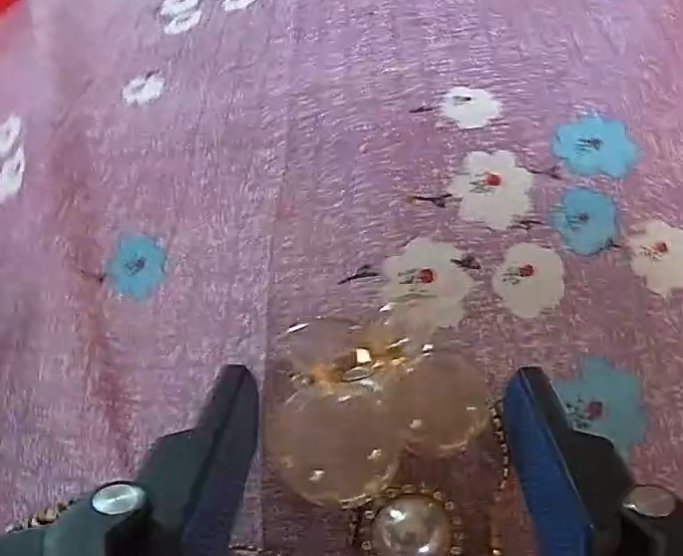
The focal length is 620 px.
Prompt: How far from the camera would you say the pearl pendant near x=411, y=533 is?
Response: The depth is 0.113m.

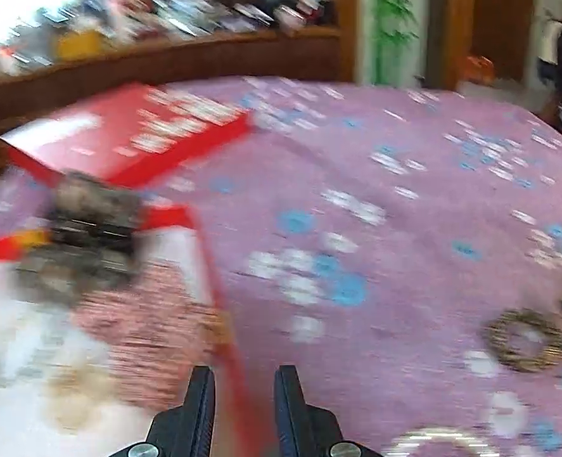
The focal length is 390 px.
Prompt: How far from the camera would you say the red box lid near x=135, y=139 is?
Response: The depth is 0.389m.

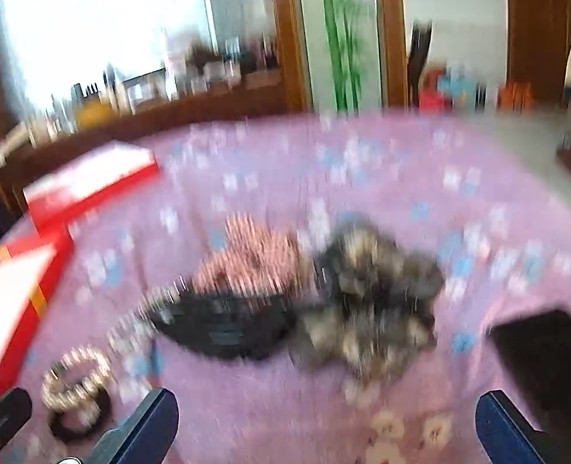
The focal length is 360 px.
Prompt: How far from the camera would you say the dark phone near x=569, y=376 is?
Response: The depth is 0.159m.

